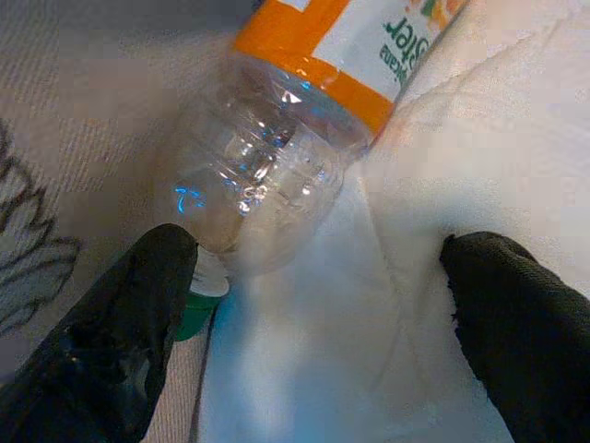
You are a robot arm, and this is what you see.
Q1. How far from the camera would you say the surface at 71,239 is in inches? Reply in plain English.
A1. Measured from the camera, the surface at 71,239 is 3.4 in away.

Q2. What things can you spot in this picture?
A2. A clear plastic bottle with an orange and white label, a green and white object, pale fabric, and two dark gripper fingers

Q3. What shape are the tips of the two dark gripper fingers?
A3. Rounded

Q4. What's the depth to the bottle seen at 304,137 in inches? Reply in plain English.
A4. The distance from the camera to the bottle seen at 304,137 is 4.0 in.

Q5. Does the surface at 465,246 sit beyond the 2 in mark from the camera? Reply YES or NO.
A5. YES

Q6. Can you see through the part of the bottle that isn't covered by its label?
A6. Yes, it's clear

